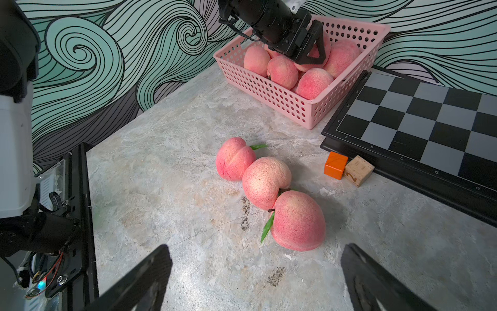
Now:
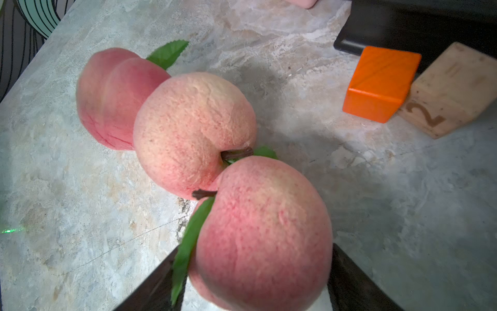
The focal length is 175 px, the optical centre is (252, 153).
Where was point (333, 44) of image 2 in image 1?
[319, 146]
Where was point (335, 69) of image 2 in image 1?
[321, 156]
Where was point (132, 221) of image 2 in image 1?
[212, 218]
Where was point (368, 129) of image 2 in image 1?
[334, 181]
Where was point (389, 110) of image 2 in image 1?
[340, 174]
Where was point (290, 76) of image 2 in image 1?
[301, 156]
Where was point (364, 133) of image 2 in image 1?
[332, 183]
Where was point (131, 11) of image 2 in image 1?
[213, 108]
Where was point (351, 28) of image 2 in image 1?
[327, 142]
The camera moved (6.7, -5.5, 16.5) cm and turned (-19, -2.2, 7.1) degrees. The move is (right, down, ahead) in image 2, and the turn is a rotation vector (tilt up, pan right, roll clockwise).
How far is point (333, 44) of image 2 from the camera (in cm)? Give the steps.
In image 1: (319, 146)
Lens distortion: small, but non-square pixels can throw off triangulation
Estimated depth ≈ 14.3 cm
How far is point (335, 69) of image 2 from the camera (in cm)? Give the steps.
In image 1: (321, 156)
Lens distortion: small, but non-square pixels can throw off triangulation
Estimated depth ≈ 13.8 cm
